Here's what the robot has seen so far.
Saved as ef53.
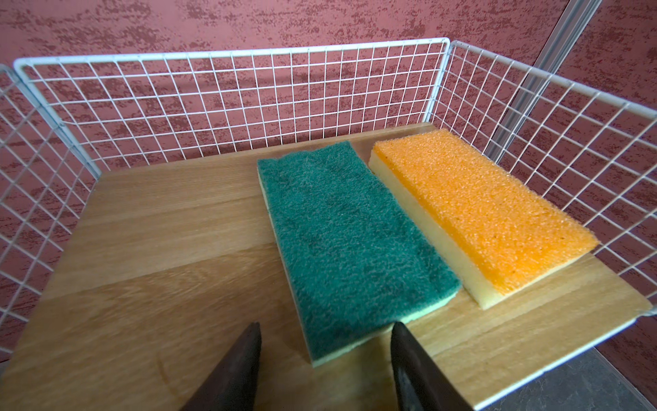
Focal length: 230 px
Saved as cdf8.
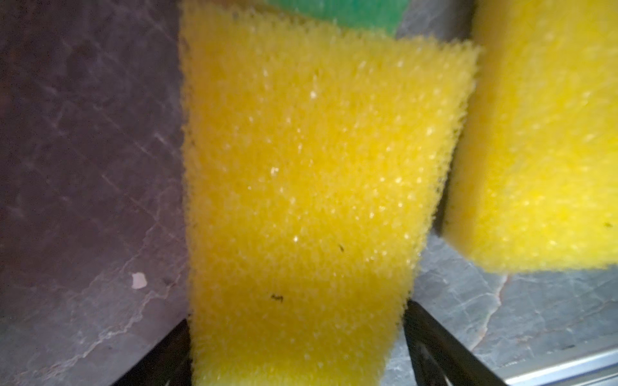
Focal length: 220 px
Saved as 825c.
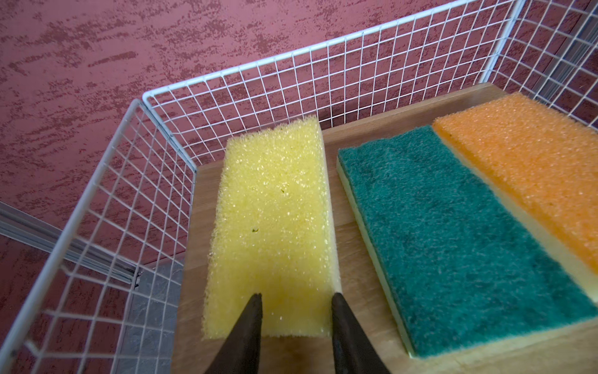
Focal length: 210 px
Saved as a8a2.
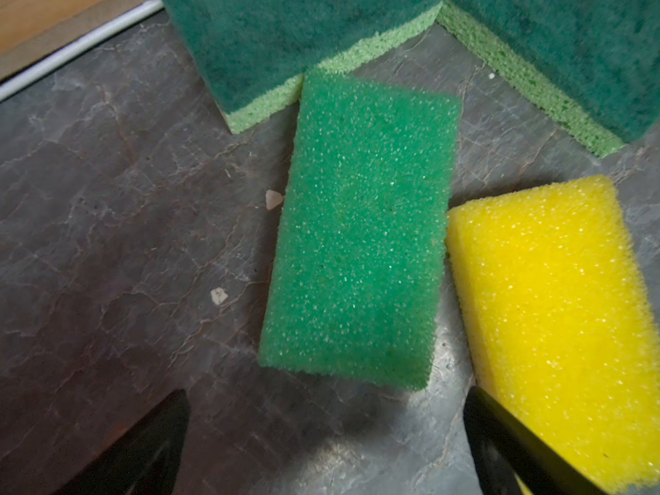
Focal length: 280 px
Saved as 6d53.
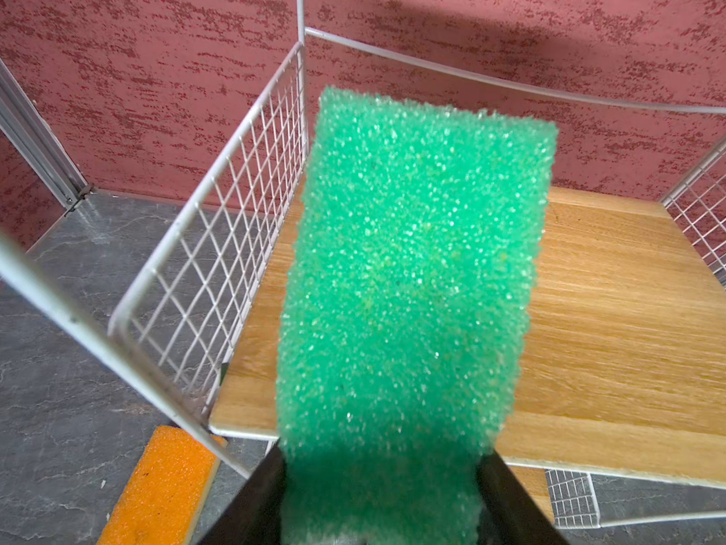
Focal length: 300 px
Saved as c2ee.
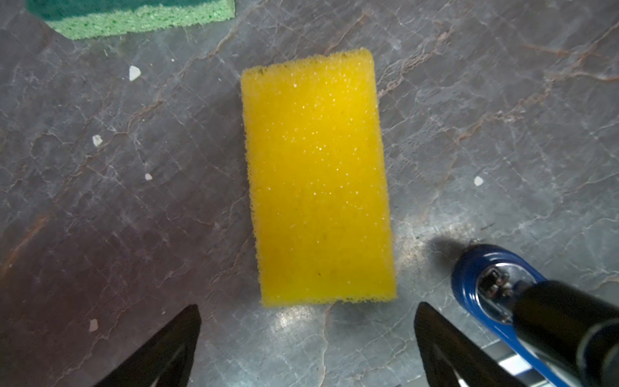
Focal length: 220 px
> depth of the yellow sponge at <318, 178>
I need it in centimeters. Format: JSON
{"result_cm": 11.2}
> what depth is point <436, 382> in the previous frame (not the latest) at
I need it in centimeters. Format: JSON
{"result_cm": 8.0}
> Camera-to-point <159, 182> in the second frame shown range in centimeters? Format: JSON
{"result_cm": 8.1}
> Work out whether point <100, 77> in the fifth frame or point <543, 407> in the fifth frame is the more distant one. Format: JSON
{"result": "point <100, 77> in the fifth frame"}
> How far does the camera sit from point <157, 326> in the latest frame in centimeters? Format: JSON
{"result_cm": 14.1}
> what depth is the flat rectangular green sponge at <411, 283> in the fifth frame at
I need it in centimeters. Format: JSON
{"result_cm": 8.2}
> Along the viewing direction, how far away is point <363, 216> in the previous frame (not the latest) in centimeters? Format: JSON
{"result_cm": 8.4}
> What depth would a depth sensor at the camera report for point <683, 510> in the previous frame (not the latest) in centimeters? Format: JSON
{"result_cm": 33.7}
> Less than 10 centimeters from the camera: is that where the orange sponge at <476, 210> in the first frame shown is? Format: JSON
{"result": false}
